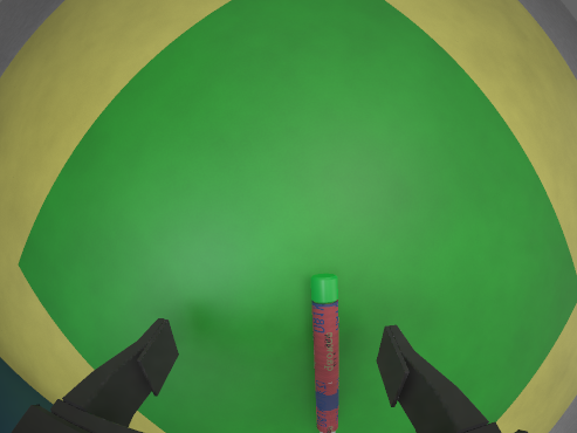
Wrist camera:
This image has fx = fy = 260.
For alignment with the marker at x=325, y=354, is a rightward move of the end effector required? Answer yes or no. Yes.
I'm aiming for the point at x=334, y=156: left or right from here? Right.
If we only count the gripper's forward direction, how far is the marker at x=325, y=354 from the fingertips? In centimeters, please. 0.9 cm.
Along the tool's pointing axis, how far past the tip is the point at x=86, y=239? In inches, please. 1.1 in.
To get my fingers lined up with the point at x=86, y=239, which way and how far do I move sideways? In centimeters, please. Left 11.2 cm.
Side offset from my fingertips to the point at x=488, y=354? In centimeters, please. Right 14.5 cm.
